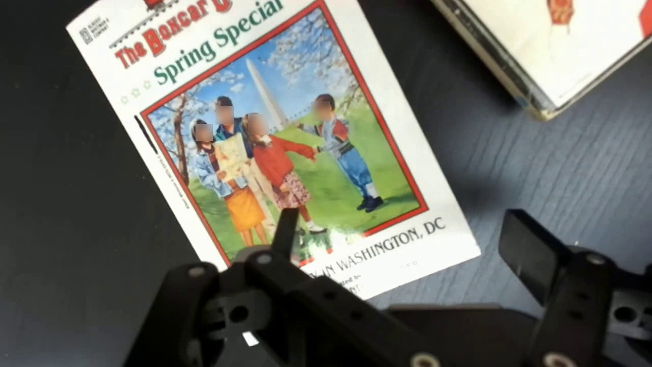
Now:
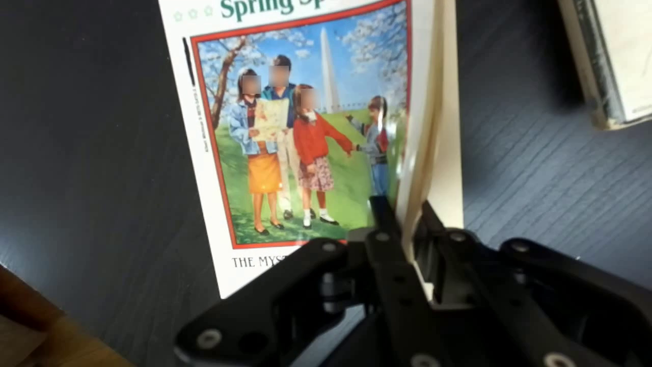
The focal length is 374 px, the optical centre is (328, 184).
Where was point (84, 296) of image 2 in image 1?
out of view
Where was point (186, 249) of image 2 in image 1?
hidden
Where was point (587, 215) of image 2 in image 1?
[567, 199]
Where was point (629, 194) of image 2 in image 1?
[599, 167]
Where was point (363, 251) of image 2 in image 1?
on the gripper
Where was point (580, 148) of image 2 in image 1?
[534, 140]
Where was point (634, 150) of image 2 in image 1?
[585, 125]
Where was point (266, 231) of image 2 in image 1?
hidden
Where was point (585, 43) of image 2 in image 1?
[489, 54]
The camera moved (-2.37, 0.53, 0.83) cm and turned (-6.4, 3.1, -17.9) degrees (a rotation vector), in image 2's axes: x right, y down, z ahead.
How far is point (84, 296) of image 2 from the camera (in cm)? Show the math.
Same point in image 1: out of view, so can't triangulate
Estimated depth ≈ 24.0 cm
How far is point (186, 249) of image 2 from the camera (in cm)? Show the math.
Same point in image 1: hidden, so can't triangulate
Estimated depth ≈ 21.9 cm
